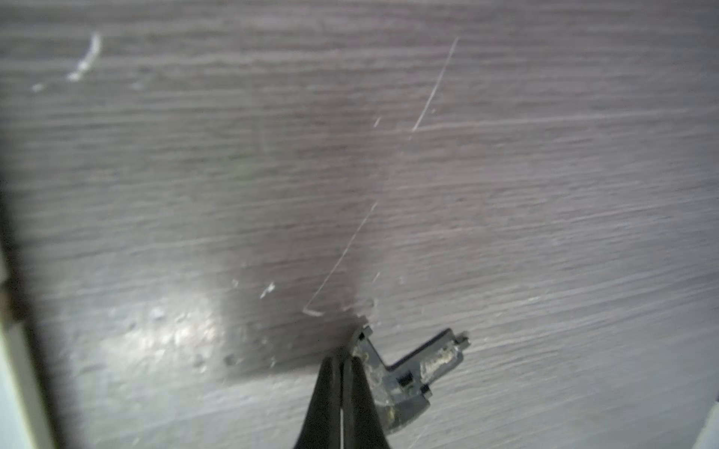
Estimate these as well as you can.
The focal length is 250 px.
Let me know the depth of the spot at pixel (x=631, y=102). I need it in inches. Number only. 3.8
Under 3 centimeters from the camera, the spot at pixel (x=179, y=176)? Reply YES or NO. NO.
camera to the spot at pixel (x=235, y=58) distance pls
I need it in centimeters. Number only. 6.6
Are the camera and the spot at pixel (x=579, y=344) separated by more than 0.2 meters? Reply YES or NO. NO.
